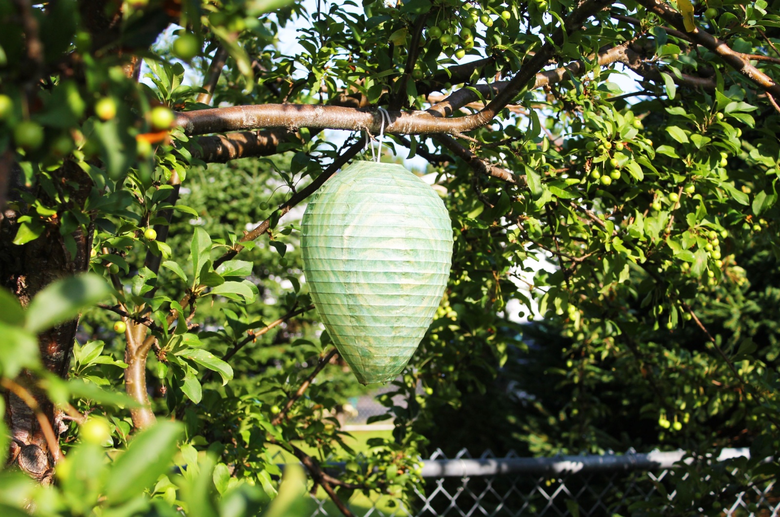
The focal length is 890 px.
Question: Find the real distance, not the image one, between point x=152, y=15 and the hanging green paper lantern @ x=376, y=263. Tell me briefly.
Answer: 45.9 centimetres or so.

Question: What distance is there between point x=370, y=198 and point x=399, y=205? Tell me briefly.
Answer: Around 3.8 centimetres, point to point.

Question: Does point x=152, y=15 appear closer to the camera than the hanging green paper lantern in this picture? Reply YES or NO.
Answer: YES.

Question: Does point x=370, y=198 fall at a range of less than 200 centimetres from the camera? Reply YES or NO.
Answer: YES.

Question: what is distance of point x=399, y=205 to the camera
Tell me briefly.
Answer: That's 112.3 centimetres.

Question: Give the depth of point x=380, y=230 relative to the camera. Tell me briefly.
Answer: 111.2 centimetres from the camera.

